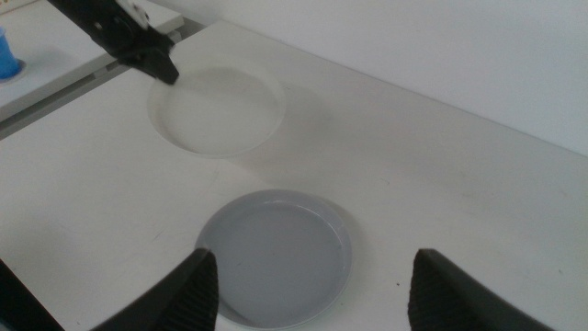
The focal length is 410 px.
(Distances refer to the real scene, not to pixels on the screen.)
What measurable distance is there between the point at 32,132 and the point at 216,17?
0.475 meters

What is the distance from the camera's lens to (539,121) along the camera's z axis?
2.072ft

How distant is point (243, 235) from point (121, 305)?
0.155 m

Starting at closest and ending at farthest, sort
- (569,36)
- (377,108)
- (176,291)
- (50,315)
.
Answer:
1. (176,291)
2. (50,315)
3. (569,36)
4. (377,108)

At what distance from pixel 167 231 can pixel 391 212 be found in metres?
0.288

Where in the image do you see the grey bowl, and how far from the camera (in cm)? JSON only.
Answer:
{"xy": [275, 233], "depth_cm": 51.6}

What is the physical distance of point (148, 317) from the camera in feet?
0.257

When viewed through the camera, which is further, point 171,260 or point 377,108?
point 377,108

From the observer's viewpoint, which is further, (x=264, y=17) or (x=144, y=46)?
(x=264, y=17)

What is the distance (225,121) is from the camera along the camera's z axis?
0.593 meters

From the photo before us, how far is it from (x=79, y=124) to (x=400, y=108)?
1.721ft

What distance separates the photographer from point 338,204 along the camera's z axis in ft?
1.787

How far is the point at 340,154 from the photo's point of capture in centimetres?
60.4

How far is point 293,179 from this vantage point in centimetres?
57.8

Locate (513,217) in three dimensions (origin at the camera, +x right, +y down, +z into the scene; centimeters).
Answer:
(27.5, 6.6, 52.5)

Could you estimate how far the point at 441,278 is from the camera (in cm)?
9.8

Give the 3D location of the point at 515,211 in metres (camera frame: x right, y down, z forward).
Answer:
(0.282, 0.059, 0.531)

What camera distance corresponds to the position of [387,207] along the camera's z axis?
539 millimetres

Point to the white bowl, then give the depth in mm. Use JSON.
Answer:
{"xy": [220, 109], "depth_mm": 598}
